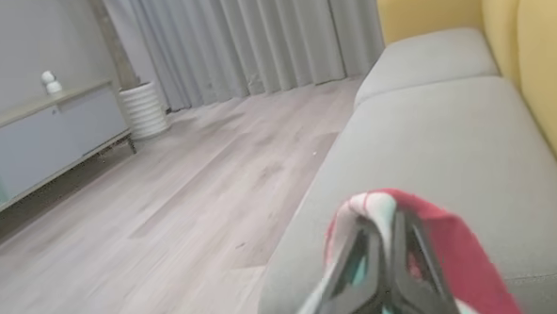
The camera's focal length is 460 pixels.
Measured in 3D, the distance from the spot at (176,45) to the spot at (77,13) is 0.8 m.
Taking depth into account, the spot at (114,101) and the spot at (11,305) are 1.8 m apart.
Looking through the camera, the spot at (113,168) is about 3.3 m away.
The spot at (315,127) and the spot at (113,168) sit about 1.4 m from each other.
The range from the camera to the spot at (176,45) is 4.3 m.
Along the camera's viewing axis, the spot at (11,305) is 1.8 m out.
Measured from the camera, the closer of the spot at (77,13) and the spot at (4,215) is the spot at (4,215).
